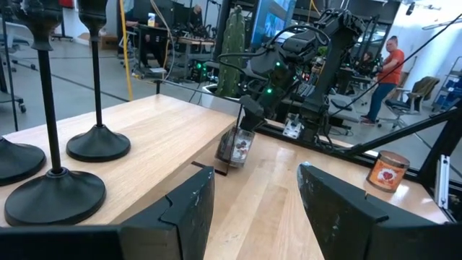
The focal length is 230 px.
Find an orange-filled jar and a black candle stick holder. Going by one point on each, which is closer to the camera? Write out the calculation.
Orange-filled jar: at (387, 172), depth ≈ 61.4 cm
Black candle stick holder: at (58, 198), depth ≈ 18.4 cm
Depths: 18.4 < 61.4
Closer: black candle stick holder
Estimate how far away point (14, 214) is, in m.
0.17
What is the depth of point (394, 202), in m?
0.58
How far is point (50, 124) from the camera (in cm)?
17.2
